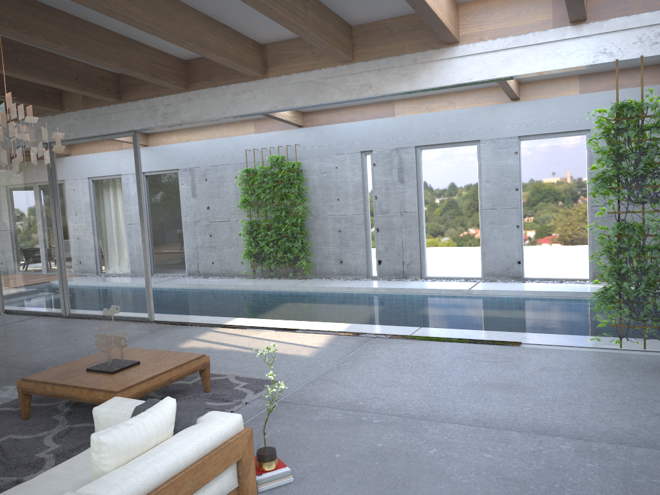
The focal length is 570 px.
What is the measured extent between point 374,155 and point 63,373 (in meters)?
7.48

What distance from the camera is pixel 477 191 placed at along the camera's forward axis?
10183mm

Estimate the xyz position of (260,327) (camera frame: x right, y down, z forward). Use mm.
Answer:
(-905, 1048, 7467)

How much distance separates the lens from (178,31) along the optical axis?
552 cm

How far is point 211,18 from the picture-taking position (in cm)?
598

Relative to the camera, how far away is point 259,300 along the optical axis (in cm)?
997

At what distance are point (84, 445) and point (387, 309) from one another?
524cm

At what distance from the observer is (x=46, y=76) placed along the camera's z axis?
687 cm

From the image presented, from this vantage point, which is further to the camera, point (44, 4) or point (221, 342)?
point (221, 342)

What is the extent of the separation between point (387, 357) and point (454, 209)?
5216 mm

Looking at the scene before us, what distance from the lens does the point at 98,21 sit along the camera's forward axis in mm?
6019

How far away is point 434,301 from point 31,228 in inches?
259

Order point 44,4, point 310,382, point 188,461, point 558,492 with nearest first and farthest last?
1. point 188,461
2. point 558,492
3. point 310,382
4. point 44,4

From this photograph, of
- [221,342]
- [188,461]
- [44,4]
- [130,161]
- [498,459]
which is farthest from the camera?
[130,161]

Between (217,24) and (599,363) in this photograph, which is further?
(217,24)

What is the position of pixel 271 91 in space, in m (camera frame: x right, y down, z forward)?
(-0.70, -1.88, 6.86)

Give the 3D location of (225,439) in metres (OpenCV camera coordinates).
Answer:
(-0.54, 1.00, 2.96)

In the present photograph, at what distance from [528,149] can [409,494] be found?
7822 millimetres

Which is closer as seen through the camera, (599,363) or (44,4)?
(599,363)

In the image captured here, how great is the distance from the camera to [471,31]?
5.74m

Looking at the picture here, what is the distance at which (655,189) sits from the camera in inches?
203

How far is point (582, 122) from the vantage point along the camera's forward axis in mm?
9246

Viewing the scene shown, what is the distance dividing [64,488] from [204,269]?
10.4 meters
